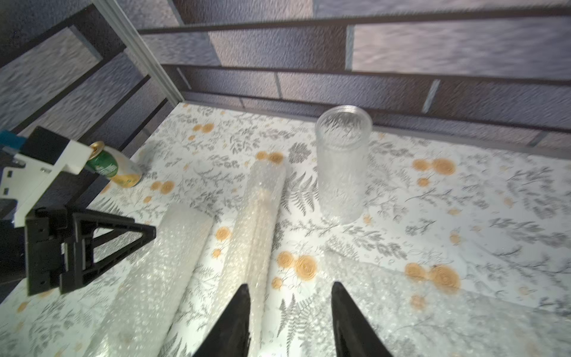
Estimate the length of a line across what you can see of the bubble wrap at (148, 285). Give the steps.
Actual span ≈ 9.2 cm
Endpoints: (127, 275), (179, 301)
Apparent span = √((179 - 127)² + (301 - 275)²) = 58 px
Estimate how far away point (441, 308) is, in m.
0.291
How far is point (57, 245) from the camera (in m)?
0.181
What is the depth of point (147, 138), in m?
0.706
